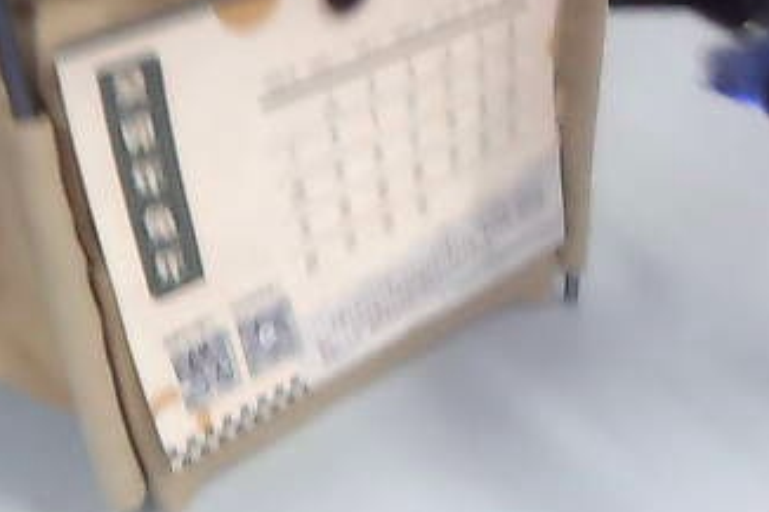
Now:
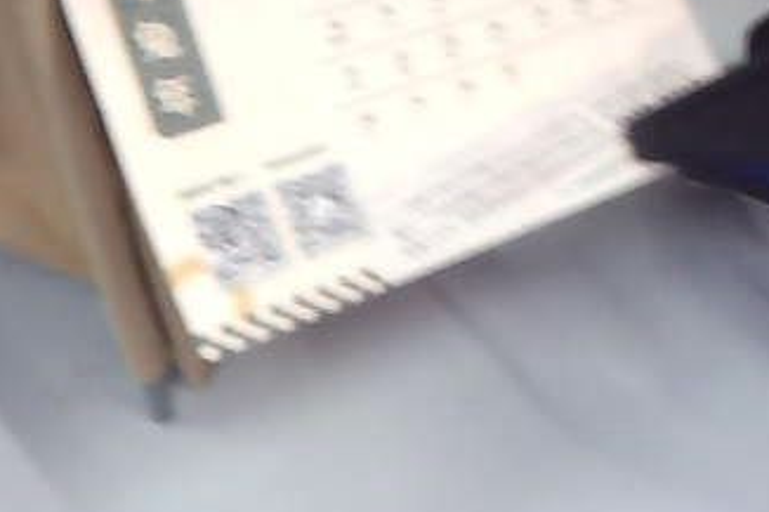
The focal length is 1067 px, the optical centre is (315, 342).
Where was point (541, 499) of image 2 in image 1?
out of view
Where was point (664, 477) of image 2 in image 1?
out of view
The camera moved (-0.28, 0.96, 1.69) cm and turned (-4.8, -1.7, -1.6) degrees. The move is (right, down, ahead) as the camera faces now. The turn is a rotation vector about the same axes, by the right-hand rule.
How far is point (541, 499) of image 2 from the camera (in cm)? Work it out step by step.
Same point in image 1: out of view, so can't triangulate
Depth by eye ~ 29.3 cm
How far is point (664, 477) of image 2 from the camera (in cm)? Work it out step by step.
Same point in image 1: out of view, so can't triangulate
Depth by eye ~ 30.5 cm
